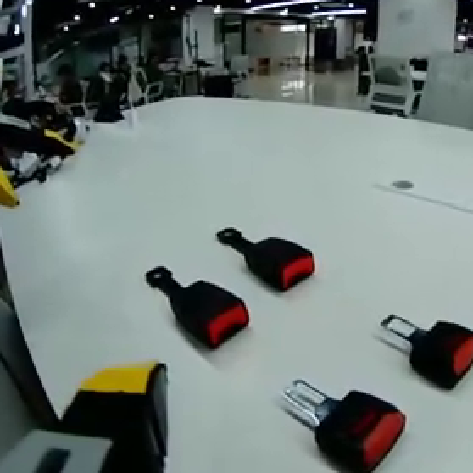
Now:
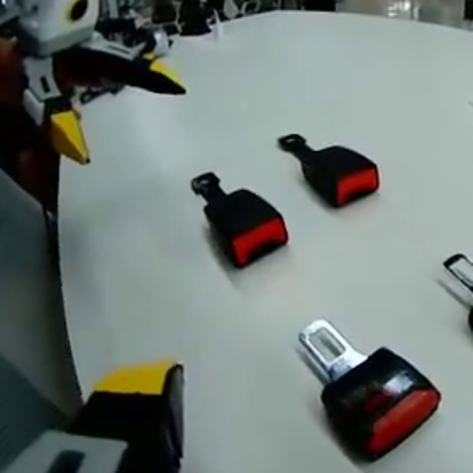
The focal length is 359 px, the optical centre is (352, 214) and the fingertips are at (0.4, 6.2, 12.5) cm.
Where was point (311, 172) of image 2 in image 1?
[253, 262]
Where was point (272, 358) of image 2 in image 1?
[260, 416]
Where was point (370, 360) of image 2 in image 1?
[345, 401]
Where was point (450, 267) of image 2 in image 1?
[386, 325]
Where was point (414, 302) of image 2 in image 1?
[362, 355]
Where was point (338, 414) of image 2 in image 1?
[331, 444]
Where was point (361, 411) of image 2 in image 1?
[352, 436]
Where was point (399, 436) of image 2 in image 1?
[383, 452]
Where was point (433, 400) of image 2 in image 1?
[401, 422]
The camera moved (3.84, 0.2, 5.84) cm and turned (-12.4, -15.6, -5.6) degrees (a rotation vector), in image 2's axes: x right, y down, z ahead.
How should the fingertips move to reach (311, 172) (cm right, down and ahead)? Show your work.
Same point in image 1: (253, 262)
Lens distortion: small
With the camera's turn undone = (253, 262) rotated by (12.4, 15.6, 5.6) degrees = (353, 178)
Parallax in x = 353 − 311 = 42 px
Pixels from centre = 353 − 352 = 1 px
Depth = (focal length × move right − pixels from centre × move ahead) ÷ parallax = (359 × 3.84 − 1 × 5.84) ÷ 42 = (1378.56 − 5.84) ÷ 42 = 1372.72 ÷ 42 = 32.7 cm
Right of the camera = (x − centre x) × depth ÷ focal length = (311 − 352) × 32.7 ÷ 359 = -3.7 cm
Down from the camera = (y − centre y) × depth ÷ focal length = (172 − 214) × 32.7 ÷ 359 = -3.8 cm
From the fingertips = (right, down, depth) − fingertips = (-3.7, -3.8, 32.7) − (0.4, 6.2, 12.5) = (-4.1, -10.0, 20.2) cm
Between the fingers? no
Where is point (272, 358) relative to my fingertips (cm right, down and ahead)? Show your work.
Same point in image 1: (260, 416)
Lens distortion: too large to triangulate
Depth by eye ≈ 20.5 cm
Right of the camera ≈ -5.0 cm
Down from the camera ≈ 8.9 cm
From the fingertips = (right, down, depth) − fingertips = (-5.0, 8.9, 20.5) − (0.4, 6.2, 12.5) = (-5.4, 2.7, 8.0) cm
Between the fingers? no
